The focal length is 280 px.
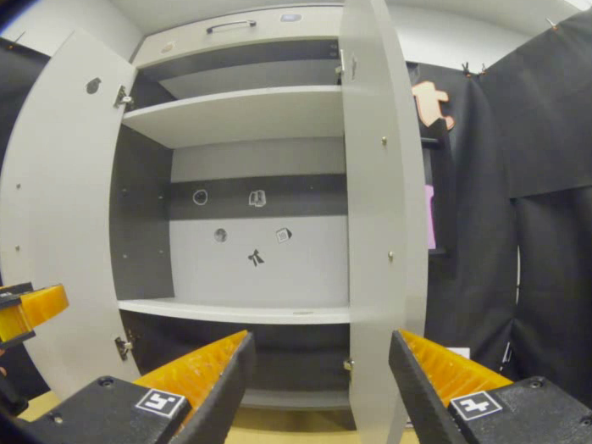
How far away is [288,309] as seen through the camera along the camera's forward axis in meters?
0.531

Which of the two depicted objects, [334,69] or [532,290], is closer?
[334,69]

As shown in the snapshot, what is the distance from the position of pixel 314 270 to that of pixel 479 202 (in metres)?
0.711

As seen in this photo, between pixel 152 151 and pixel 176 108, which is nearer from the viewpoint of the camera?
pixel 176 108

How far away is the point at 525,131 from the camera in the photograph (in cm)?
70.2

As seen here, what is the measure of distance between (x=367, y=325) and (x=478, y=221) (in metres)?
0.855

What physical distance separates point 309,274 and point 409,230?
1.805ft

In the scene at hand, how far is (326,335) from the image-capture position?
0.625 meters

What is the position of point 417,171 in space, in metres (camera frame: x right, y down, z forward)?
(0.075, -0.037, 0.156)

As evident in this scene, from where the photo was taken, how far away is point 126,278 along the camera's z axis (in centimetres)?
51.2

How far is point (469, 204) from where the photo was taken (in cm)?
86.9

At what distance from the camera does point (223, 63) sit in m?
0.518

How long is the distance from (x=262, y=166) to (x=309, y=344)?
53.5 centimetres

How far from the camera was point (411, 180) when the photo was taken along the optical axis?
156 millimetres

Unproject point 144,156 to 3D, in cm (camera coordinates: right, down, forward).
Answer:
(-38.2, -18.7, 58.8)

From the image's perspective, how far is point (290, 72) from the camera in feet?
1.886

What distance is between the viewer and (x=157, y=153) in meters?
0.643

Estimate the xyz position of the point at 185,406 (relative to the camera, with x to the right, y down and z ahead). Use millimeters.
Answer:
(-41, 72, 68)

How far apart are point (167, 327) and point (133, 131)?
1.839ft

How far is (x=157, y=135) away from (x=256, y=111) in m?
0.277

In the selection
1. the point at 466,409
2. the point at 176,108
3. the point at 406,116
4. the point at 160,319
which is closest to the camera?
the point at 466,409

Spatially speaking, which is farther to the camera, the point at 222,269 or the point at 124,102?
the point at 222,269

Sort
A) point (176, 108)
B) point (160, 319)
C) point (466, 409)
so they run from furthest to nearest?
point (160, 319) → point (176, 108) → point (466, 409)
